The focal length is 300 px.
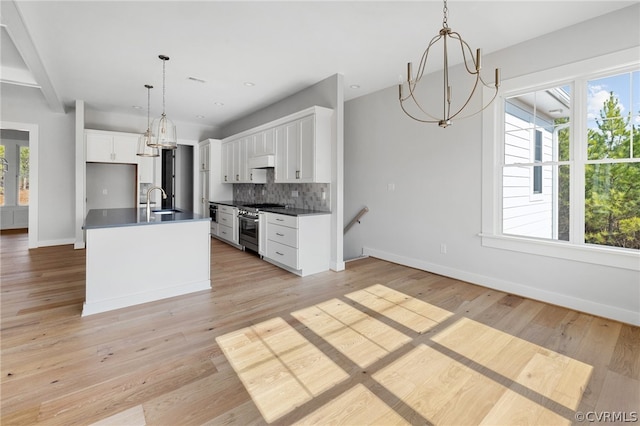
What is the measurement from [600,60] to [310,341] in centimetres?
364

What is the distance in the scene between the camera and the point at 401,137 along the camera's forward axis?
179 inches

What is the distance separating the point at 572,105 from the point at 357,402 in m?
3.41

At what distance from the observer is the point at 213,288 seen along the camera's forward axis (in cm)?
358

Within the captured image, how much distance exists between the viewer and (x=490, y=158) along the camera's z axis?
3.54 metres

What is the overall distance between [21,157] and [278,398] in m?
10.4

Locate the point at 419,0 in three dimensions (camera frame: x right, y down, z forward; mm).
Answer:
(855, -1826, 2590)

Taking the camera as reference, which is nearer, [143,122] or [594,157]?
[594,157]

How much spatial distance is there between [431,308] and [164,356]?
7.81 ft

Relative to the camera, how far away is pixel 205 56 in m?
3.71

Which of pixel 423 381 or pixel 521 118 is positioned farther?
pixel 521 118

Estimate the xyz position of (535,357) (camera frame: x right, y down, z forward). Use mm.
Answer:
(1528, 1024, 2137)

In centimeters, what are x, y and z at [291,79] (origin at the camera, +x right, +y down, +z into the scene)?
(-43, -199, 450)

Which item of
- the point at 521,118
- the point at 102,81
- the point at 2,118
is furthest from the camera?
the point at 2,118

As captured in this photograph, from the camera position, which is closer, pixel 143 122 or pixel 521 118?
pixel 521 118

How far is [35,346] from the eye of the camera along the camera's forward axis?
7.47 ft

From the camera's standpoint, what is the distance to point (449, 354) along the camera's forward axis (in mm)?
2172

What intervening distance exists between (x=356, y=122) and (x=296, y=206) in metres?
1.83

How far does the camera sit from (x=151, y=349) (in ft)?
7.35

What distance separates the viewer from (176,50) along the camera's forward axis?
3541mm

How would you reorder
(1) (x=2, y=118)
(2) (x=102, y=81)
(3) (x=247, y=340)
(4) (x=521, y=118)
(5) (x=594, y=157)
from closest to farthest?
(3) (x=247, y=340) < (5) (x=594, y=157) < (4) (x=521, y=118) < (2) (x=102, y=81) < (1) (x=2, y=118)

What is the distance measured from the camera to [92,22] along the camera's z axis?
9.77ft

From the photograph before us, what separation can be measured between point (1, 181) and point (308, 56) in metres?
9.27
